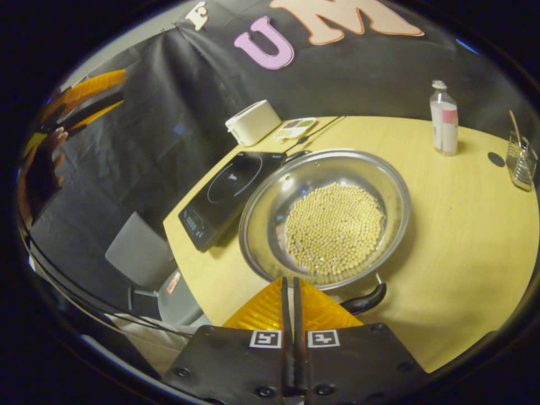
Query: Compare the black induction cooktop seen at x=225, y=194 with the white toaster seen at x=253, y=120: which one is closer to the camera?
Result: The black induction cooktop.
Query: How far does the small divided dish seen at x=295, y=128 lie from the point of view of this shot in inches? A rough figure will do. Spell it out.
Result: Twenty-four inches.
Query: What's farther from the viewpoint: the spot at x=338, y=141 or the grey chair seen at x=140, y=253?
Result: The grey chair seen at x=140, y=253.
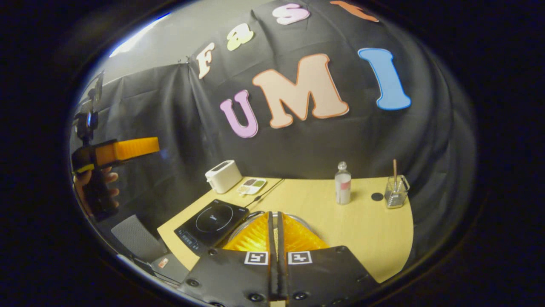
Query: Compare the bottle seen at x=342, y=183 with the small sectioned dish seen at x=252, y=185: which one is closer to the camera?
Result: The bottle.
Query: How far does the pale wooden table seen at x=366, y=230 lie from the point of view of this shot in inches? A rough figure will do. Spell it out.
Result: Twelve inches.
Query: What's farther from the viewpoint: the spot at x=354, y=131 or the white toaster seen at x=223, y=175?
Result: The white toaster seen at x=223, y=175.
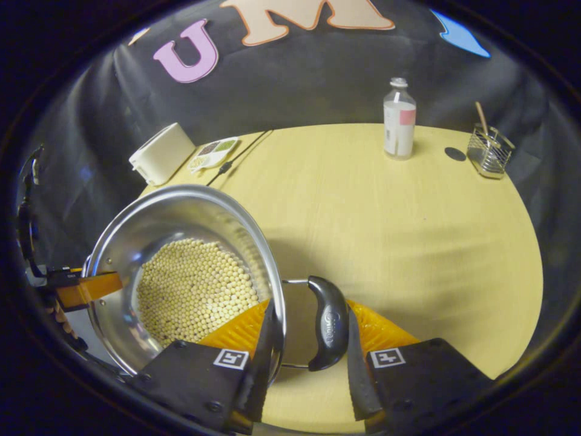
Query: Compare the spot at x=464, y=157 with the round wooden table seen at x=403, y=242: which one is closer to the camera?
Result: The round wooden table seen at x=403, y=242.
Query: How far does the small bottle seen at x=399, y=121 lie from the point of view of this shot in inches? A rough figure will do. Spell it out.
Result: Eleven inches.
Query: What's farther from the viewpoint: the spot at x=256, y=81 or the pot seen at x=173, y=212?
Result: The spot at x=256, y=81.
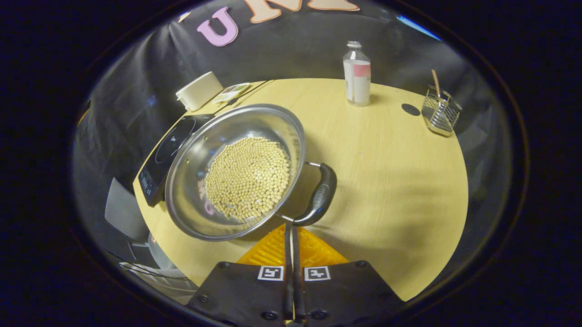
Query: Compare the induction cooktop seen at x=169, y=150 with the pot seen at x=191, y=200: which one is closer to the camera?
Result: The pot.
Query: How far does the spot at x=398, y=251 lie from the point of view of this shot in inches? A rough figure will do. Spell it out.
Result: Five inches.
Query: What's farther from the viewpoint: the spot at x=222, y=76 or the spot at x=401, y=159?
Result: The spot at x=222, y=76.
